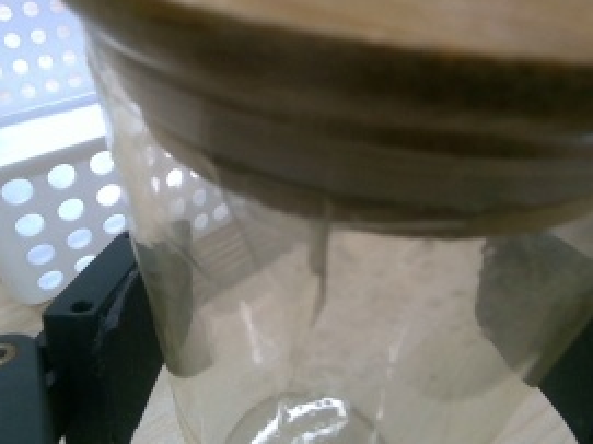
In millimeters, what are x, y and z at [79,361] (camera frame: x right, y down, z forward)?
(-31, 20, 66)

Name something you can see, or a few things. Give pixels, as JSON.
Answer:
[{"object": "jar", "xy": [340, 316]}, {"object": "lid", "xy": [438, 55]}]

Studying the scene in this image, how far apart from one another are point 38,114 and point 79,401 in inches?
10.67

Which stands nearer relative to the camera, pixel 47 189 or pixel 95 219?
pixel 47 189

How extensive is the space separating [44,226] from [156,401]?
0.237ft

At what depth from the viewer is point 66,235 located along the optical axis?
6.72 inches

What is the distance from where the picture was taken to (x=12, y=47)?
0.869ft

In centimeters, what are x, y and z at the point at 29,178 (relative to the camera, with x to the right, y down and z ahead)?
(-8.4, -1.4, 14.7)

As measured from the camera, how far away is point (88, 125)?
0.29 metres

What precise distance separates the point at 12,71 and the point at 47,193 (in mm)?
163

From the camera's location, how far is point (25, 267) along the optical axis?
0.17 m

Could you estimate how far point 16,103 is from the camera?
282 mm

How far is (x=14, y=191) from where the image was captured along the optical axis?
0.15 metres

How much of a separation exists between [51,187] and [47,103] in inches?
6.68

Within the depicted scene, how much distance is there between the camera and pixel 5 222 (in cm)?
15.2

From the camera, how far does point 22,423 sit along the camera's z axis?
0.164 ft
